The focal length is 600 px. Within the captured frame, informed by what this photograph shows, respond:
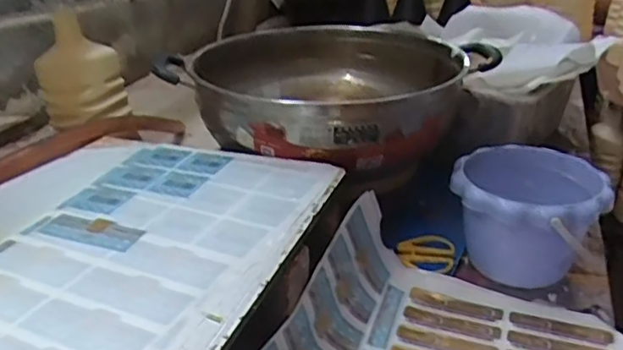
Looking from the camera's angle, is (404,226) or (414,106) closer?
(414,106)

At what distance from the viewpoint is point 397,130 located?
60.0cm

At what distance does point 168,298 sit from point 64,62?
1.302ft

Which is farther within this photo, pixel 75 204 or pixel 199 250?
pixel 75 204

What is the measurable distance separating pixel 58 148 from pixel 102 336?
1.063 ft

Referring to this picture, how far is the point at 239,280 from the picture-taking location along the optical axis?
43.9 centimetres

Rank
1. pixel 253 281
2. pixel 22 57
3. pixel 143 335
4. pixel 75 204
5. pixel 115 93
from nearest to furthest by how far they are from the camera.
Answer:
pixel 143 335 → pixel 253 281 → pixel 75 204 → pixel 115 93 → pixel 22 57

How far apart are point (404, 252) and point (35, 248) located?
38.4cm

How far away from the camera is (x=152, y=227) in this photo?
513 mm

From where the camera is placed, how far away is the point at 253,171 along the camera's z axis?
0.591m

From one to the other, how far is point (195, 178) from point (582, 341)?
40.0 centimetres

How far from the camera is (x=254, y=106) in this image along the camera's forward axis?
0.594 meters

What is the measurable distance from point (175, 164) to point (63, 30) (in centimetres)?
22.7

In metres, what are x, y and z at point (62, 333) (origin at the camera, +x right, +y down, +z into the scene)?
(-0.166, 0.106, 0.401)

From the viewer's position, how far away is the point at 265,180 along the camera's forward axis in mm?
566

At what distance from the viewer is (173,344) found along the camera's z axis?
38.5cm

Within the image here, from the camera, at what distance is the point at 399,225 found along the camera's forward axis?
812 millimetres

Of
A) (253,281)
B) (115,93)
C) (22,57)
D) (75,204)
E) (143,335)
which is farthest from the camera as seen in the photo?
(22,57)

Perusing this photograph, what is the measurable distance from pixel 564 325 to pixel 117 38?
99.3 cm

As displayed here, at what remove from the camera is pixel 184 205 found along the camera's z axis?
1.787 feet

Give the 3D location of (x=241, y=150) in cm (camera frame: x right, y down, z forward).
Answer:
(-7.4, -2.6, 63.7)

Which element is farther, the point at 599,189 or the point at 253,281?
the point at 599,189

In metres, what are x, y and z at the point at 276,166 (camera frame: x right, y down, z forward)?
(-0.035, -0.008, 0.600)
